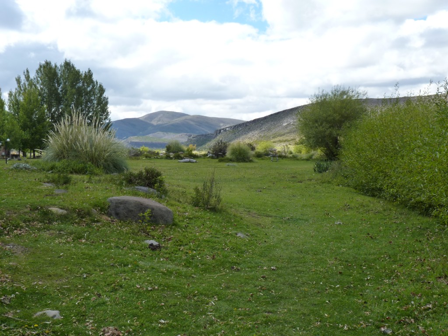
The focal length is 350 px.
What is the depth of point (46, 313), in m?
4.92
